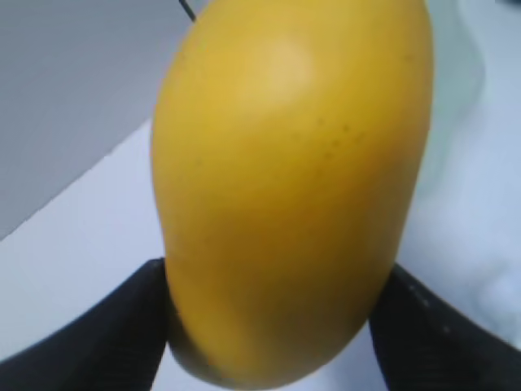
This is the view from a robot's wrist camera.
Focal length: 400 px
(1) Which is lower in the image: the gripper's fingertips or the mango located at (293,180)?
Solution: the gripper's fingertips
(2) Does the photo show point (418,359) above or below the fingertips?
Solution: below
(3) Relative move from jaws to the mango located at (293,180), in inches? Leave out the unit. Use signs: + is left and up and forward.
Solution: [-0.1, 2.0, -1.3]
